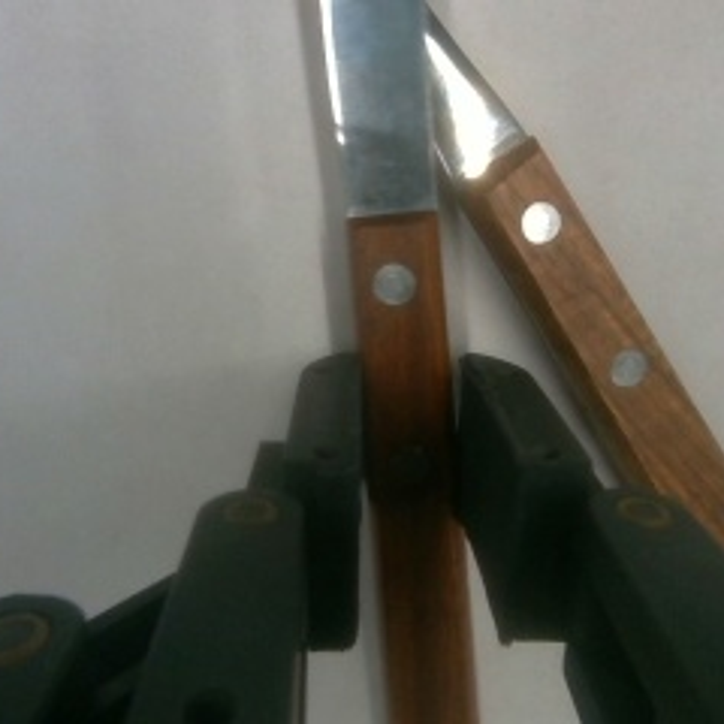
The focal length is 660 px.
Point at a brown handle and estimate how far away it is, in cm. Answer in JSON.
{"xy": [622, 378], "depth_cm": 10.1}
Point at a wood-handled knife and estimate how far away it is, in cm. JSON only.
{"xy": [393, 248], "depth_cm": 8.1}
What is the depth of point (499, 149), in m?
0.09
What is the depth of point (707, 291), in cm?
11.3
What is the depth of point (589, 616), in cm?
6.5
